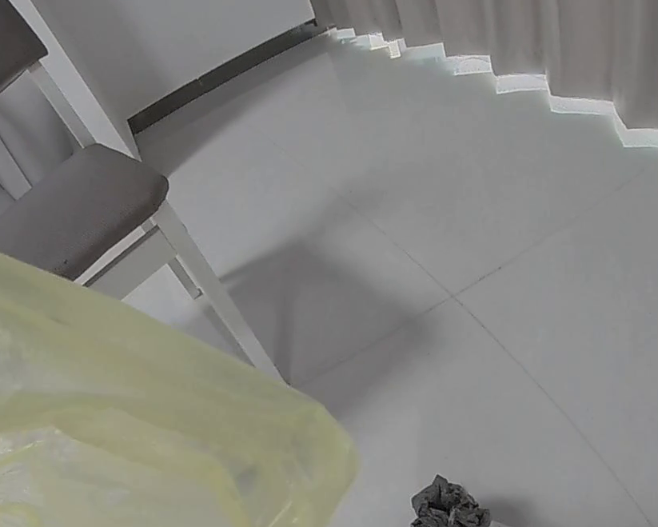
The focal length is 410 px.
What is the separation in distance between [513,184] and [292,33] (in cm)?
161.9

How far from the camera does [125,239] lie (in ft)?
1.42

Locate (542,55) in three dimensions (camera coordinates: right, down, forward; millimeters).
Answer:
(634, -610, 1144)

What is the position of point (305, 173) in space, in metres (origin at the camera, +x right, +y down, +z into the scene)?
(-0.064, -0.254, 1.190)

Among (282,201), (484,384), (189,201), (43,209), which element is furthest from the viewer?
(189,201)

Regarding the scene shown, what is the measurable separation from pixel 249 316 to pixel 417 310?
342 mm

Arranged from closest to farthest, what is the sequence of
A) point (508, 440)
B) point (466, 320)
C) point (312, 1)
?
1. point (508, 440)
2. point (466, 320)
3. point (312, 1)

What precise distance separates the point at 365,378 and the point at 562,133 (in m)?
0.84

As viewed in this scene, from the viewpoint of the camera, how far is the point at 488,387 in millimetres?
625

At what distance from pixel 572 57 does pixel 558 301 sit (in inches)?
28.62

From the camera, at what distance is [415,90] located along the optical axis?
1.39m

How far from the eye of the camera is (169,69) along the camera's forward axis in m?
1.86

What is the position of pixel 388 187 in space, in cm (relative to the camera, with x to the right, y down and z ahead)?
(14.6, -18.6, 104.2)

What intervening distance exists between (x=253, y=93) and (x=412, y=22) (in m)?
0.72

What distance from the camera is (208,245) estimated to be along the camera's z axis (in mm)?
1079

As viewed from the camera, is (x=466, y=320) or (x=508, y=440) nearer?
(x=508, y=440)

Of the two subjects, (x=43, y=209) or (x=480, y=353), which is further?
(x=480, y=353)

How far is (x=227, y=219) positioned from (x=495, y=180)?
2.255 feet

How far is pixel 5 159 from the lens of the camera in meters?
1.06

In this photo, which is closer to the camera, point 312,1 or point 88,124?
point 88,124

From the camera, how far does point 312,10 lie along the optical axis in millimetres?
2035

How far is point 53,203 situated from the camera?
1.576 ft

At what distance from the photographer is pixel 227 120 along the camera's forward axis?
166.3 centimetres
